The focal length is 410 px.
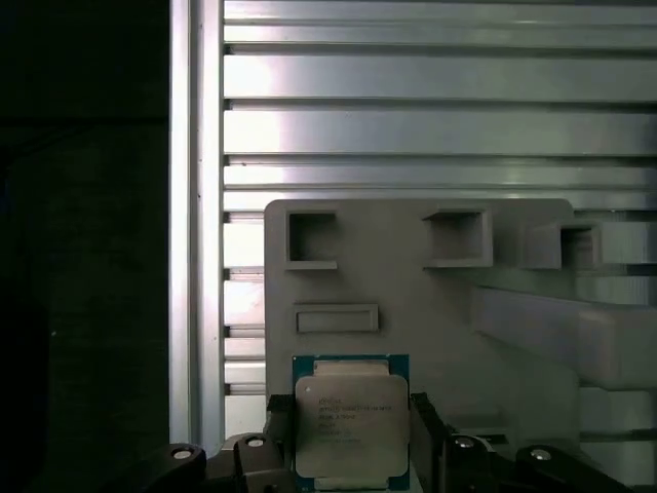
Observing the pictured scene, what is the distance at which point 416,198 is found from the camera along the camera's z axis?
0.928 ft

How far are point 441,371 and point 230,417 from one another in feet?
0.490

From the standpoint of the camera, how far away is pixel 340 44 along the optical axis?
290 millimetres

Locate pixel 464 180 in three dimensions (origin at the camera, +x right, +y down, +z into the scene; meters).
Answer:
(0.099, -0.050, 0.291)

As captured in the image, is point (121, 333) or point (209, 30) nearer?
point (209, 30)

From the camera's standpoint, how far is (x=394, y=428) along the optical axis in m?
0.151

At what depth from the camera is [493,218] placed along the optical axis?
28.4 centimetres

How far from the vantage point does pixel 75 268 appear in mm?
1096

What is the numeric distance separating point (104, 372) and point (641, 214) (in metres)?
1.201

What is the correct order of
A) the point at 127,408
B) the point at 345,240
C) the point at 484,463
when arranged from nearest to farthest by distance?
the point at 484,463 → the point at 345,240 → the point at 127,408

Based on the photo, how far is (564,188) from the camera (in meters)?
0.294

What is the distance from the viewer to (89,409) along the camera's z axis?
1.083m

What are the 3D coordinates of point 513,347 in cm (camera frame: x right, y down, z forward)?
(13.0, 6.7, 28.2)

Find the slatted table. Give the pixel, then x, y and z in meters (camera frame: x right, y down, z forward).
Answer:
[411, 77], at (0.061, -0.124, 0.290)

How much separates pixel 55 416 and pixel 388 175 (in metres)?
1.210

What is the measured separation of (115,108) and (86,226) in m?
0.331

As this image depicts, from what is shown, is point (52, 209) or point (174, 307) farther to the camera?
point (52, 209)

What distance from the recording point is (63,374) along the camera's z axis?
3.555ft
